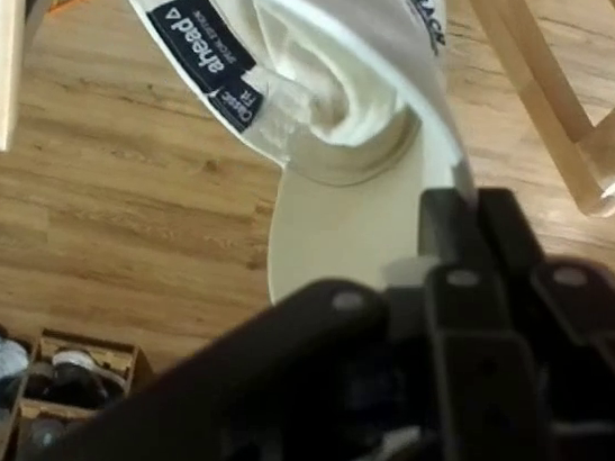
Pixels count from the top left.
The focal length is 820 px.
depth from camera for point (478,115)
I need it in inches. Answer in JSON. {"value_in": 66.2}
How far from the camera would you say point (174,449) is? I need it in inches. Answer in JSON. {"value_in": 3.7}
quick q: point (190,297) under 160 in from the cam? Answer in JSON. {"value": true}
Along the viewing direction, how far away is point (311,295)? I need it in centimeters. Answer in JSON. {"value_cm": 12.4}
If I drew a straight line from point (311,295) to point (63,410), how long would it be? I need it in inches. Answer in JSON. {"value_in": 80.5}
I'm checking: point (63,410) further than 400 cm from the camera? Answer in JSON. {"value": false}
